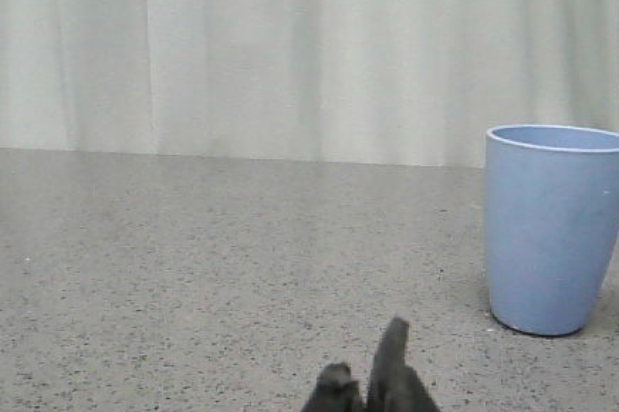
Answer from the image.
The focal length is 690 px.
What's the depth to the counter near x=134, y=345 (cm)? The counter near x=134, y=345 sits about 35 centimetres away.
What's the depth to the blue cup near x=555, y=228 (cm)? The blue cup near x=555, y=228 sits about 35 centimetres away.
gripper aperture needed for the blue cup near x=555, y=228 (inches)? It measures about 3 inches.
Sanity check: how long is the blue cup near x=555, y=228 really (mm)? Around 124 millimetres long.
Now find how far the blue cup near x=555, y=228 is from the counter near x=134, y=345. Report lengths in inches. It comes to 9 inches.
